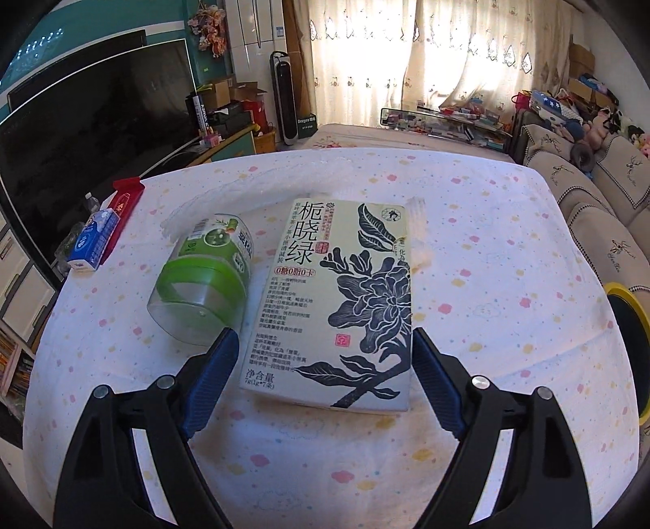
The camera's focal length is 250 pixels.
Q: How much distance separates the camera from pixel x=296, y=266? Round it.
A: 12 cm.
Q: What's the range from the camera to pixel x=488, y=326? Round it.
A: 13 cm.
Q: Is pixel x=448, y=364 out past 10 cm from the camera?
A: No.
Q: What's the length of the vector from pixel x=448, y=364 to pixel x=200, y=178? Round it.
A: 30 cm.
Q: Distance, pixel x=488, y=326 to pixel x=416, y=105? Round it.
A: 265 cm.
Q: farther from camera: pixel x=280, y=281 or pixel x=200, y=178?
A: Pixel x=200, y=178.
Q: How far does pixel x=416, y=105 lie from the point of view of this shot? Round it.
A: 202 cm.
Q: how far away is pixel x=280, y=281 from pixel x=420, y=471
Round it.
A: 12 cm.
